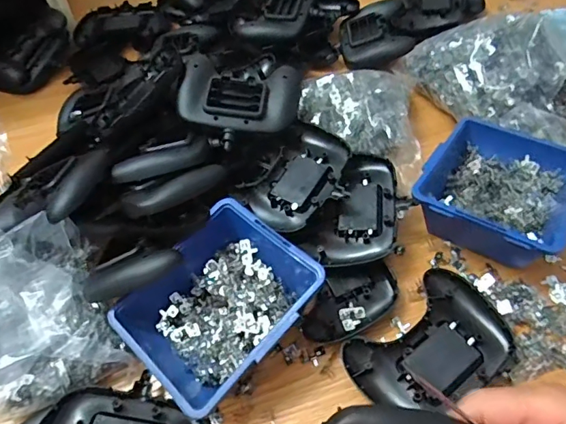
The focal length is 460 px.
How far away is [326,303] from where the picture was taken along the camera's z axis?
39.8 centimetres

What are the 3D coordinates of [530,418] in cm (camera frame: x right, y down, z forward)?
(12.5, 10.5, 23.2)

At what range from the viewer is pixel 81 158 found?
1.352ft

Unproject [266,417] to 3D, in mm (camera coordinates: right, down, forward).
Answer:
(-13, 157, 355)

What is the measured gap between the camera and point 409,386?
1.152 feet

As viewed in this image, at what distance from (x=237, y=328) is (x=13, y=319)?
0.176 metres

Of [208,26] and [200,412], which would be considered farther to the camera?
[208,26]

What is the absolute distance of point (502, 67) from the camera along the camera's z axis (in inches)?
18.72

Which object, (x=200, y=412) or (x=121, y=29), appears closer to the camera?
(x=200, y=412)

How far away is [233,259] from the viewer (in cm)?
41.2

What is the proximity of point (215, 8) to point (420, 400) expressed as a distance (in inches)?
23.87

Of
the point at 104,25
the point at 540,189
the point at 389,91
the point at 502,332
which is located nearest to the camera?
the point at 502,332

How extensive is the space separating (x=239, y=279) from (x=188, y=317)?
5.2cm

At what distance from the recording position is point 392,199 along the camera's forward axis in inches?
16.84

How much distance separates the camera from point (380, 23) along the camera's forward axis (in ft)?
1.947

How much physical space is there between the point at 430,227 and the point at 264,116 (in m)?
0.191

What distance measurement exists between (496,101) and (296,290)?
0.283 m

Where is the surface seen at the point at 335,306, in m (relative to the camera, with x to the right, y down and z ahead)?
(0.045, 0.081, 0.396)

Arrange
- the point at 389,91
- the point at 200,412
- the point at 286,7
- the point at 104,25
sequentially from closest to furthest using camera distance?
the point at 200,412 < the point at 389,91 < the point at 286,7 < the point at 104,25

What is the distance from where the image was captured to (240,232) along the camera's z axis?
0.414 metres

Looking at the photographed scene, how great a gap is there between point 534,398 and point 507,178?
0.259m

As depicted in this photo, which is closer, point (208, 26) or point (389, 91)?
point (389, 91)

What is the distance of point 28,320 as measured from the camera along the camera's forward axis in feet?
1.219
